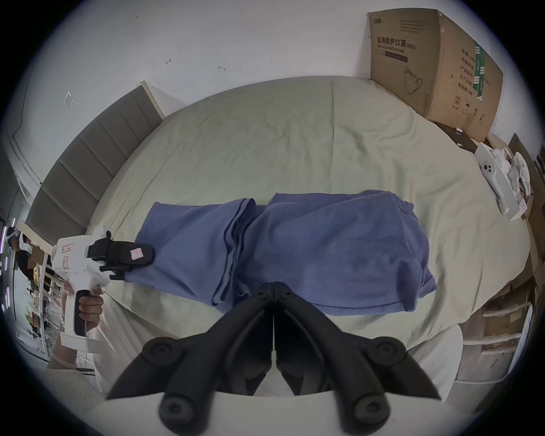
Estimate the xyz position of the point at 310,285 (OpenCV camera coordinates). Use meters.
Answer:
(0.042, 0.074, 0.164)

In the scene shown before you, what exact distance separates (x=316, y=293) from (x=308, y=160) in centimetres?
23.3

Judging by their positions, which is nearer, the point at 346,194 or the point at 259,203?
the point at 346,194

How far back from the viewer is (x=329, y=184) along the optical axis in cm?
25.1

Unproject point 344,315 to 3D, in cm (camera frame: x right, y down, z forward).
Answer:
(8.0, 10.8, 14.6)

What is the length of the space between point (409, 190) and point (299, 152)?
0.223m

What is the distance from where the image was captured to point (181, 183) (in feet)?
1.110

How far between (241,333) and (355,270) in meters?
0.148

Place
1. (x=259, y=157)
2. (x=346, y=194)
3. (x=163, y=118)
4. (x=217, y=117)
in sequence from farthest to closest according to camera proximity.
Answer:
(x=163, y=118) → (x=217, y=117) → (x=259, y=157) → (x=346, y=194)

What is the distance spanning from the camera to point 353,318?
14.8cm

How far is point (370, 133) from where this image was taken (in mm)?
306

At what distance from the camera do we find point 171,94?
2.598 ft

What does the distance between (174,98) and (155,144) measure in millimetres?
611

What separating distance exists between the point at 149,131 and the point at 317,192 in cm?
121.7

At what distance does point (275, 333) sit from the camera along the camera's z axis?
86mm

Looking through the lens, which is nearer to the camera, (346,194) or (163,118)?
(346,194)

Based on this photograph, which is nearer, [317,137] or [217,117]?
[317,137]

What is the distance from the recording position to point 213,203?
28.0cm

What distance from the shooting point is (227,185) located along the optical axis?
29.6 centimetres

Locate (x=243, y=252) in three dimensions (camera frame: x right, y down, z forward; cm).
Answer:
(-3.5, 4.3, 19.6)

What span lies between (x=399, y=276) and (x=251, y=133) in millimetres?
431

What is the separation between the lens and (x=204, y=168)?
1.134ft

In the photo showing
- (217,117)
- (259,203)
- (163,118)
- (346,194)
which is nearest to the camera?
(346,194)
